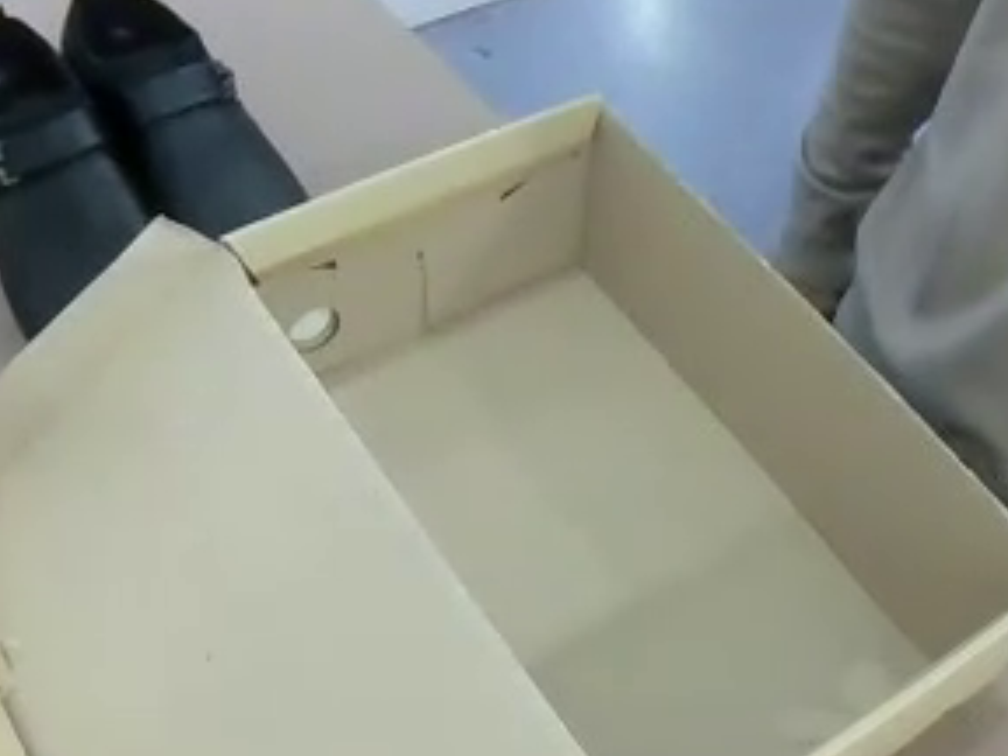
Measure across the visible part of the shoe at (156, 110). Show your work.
True size ≈ 7.4 cm
Opposite edges: (112, 138), (224, 67)
Apparent size = √((224 − 112)² + (138 − 67)²) = 133 px
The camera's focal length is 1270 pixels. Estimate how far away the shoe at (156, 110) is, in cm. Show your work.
Depth = focal length × true size / apparent size = 1270 × 7.4 / 133 = 70.7 cm
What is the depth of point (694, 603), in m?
0.59
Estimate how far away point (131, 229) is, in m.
0.65
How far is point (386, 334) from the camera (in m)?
0.66
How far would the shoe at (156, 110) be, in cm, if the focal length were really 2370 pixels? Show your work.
Depth = focal length × true size / apparent size = 2370 × 7.4 / 133 = 131.9 cm
